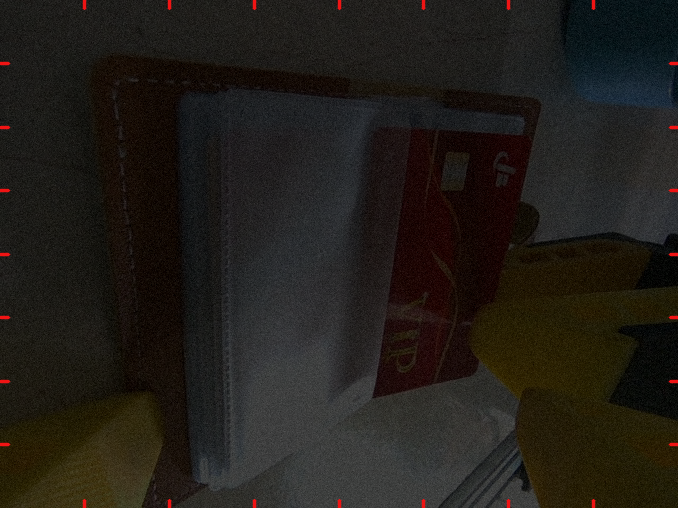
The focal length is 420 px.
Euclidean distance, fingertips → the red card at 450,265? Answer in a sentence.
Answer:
The red card at 450,265 is located 2.3 inches from the end effector's fingertips.
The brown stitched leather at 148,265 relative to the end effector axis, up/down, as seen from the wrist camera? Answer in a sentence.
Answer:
In the tool frame, the up-or-down offset from the tool line to the brown stitched leather at 148,265 is 1.4 inches up.
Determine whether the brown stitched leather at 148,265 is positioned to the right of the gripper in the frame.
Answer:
no
